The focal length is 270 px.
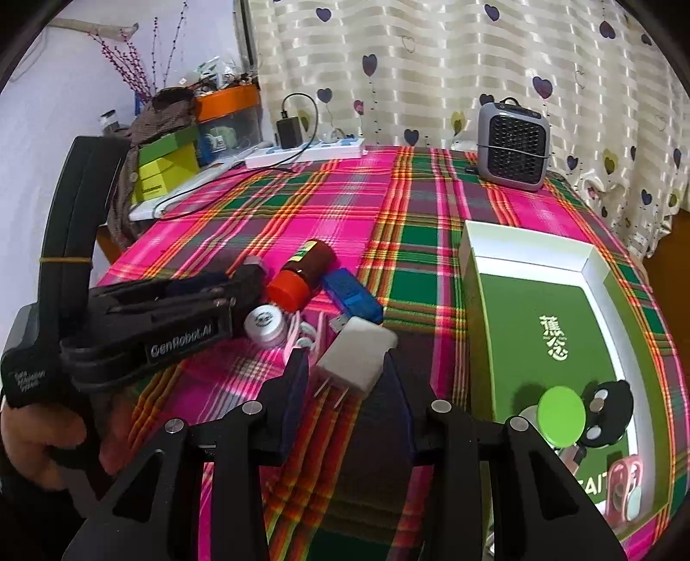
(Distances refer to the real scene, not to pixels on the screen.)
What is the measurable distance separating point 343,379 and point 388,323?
0.195 feet

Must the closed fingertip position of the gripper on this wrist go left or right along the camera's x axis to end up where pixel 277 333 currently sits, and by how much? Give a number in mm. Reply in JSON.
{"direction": "left", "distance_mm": 44}

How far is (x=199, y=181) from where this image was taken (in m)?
0.531

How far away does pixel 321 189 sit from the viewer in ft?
1.179

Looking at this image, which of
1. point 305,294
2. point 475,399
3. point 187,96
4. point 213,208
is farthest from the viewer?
point 187,96

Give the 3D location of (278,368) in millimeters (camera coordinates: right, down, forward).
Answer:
(-42, 51, 164)

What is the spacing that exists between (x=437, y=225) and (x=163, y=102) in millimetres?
717

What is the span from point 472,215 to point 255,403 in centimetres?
29.3

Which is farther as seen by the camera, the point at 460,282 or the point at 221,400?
the point at 460,282

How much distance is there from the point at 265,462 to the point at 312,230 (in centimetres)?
24.5

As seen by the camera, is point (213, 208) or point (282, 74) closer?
point (213, 208)

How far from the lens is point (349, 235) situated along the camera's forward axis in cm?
26.5

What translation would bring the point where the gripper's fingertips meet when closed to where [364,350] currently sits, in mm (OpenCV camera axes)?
(11, -2, 17)

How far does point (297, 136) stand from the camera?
0.482 meters

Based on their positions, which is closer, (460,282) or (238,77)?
(460,282)

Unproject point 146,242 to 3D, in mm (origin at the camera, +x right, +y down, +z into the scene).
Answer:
(-313, -75, 334)

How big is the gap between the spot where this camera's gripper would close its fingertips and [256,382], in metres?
0.067

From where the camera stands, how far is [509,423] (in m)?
0.063

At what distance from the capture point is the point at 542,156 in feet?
0.898

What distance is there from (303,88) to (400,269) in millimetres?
667

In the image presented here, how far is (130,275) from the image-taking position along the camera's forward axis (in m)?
0.273

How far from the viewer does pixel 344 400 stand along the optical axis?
0.145 meters

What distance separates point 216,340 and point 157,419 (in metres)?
0.103

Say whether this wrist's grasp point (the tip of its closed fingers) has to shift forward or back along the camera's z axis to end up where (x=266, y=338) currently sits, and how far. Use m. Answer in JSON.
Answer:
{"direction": "forward", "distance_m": 0.037}

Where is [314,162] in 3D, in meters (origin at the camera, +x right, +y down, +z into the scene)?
(-0.057, -0.247, 0.472)

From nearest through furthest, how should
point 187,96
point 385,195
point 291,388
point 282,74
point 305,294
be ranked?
point 291,388 < point 305,294 < point 385,195 < point 187,96 < point 282,74

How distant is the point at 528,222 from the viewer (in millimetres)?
259
